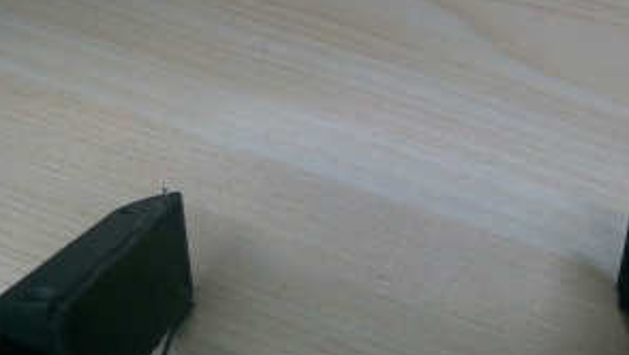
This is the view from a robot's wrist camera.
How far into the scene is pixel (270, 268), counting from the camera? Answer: 10.3 cm
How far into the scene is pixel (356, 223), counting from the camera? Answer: 10.6 cm
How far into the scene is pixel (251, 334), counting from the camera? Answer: 9.7 cm
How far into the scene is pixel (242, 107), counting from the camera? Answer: 12.4 cm
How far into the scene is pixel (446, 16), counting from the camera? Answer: 13.4 cm
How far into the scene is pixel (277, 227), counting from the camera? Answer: 10.7 cm
